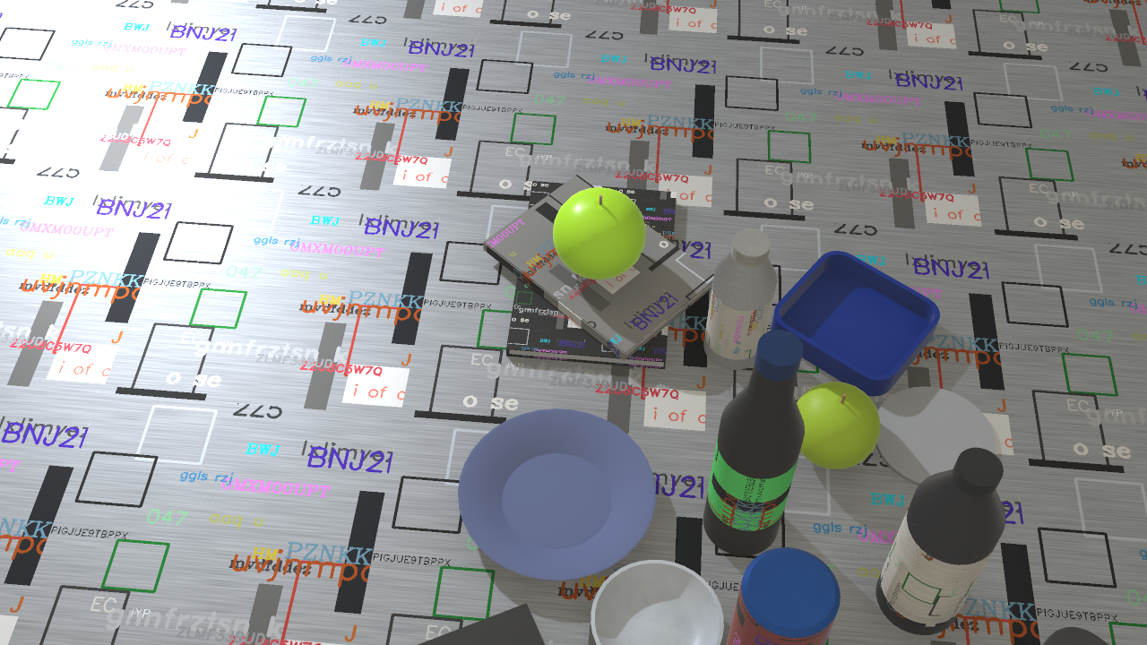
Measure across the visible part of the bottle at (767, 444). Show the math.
Actual size ≈ 5.7 cm
Opposite edges: (719, 431), (798, 453)
Size in the image = √((798 − 719)² + (453 − 431)²) = 82 px
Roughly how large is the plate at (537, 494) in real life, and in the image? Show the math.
Actual size ≈ 15.6 cm
Opposite edges: (458, 494), (655, 494)
Size in the image = 655 − 458 = 197 px
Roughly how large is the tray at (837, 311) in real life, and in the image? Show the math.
Actual size ≈ 12.4 cm
Opposite edges: (794, 285), (915, 358)
Size in the image = √((915 − 794)² + (358 − 285)²) = 141 px
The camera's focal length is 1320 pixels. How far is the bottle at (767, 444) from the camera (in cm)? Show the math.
Distance = focal length × actual size ÷ size in the image = 1320 × 5.7 ÷ 82 = 91.8 cm
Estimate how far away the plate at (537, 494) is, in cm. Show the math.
Distance = focal length × actual size ÷ size in the image = 1320 × 15.6 ÷ 197 = 104.5 cm
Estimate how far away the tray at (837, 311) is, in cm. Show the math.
Distance = focal length × actual size ÷ size in the image = 1320 × 12.4 ÷ 141 = 116.1 cm
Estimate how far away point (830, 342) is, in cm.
115.9
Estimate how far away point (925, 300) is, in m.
1.163
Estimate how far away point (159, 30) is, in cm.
140.8
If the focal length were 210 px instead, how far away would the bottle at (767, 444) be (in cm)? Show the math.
Distance = focal length × actual size ÷ size in the image = 210 × 5.7 ÷ 82 = 14.6 cm
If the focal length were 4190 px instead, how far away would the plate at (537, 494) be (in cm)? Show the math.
Distance = focal length × actual size ÷ size in the image = 4190 × 15.6 ÷ 197 = 331.8 cm
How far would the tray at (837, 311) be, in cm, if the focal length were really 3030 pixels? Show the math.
Distance = focal length × actual size ÷ size in the image = 3030 × 12.4 ÷ 141 = 266.5 cm
